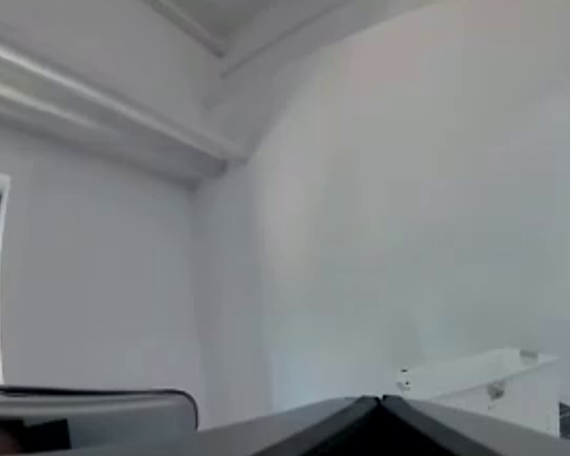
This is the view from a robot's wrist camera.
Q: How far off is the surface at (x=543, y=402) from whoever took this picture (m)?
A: 0.46 m
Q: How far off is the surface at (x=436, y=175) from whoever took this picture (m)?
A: 1.19 m
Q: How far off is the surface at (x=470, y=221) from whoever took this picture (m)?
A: 1.07 m
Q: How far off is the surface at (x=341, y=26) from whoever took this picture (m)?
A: 1.84 m
